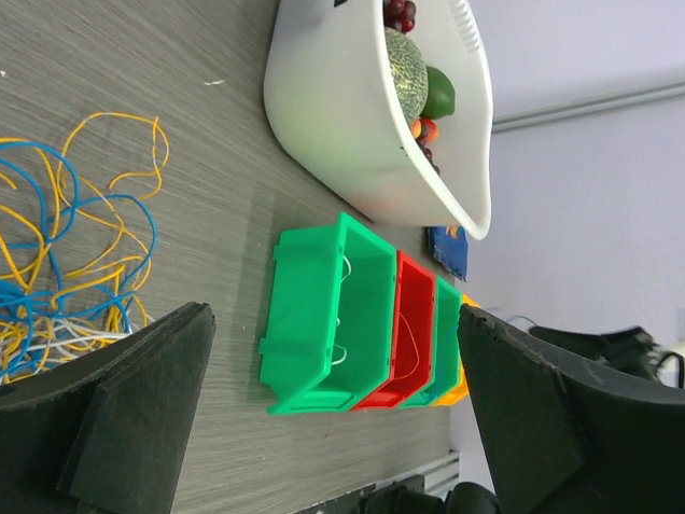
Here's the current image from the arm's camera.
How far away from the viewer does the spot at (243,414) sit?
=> 0.369 metres
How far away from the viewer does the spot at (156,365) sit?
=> 0.103 metres
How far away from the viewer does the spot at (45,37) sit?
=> 0.252 metres
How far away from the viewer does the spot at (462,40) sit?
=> 0.558 metres
